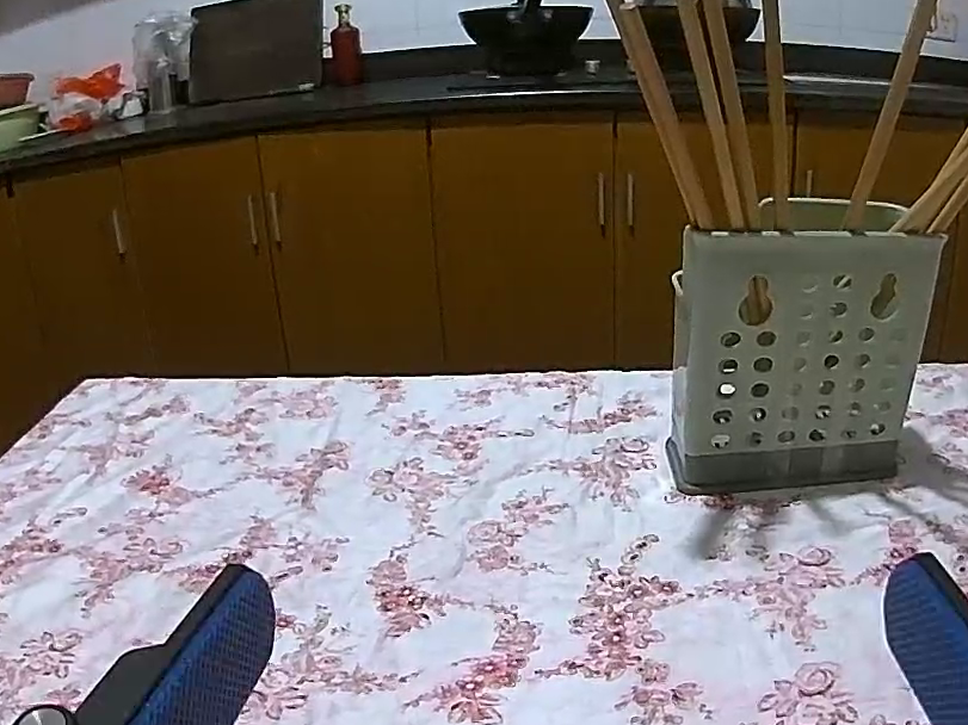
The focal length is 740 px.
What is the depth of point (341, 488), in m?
0.391
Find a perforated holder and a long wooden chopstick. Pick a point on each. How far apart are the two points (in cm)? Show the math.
Perforated holder: at (797, 330), depth ~ 35.4 cm
Long wooden chopstick: at (626, 13), depth ~ 25.4 cm
Difference in the image plane ~ 14.7 cm
Depth difference = 35.4 - 25.4 = 10.0 cm
Distance = sqrt(difference in the image plane**2 + depth difference**2) = sqrt(14.7**2 + 10.0**2) = 17.8 cm
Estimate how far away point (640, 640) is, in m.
0.288
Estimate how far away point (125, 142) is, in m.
1.416
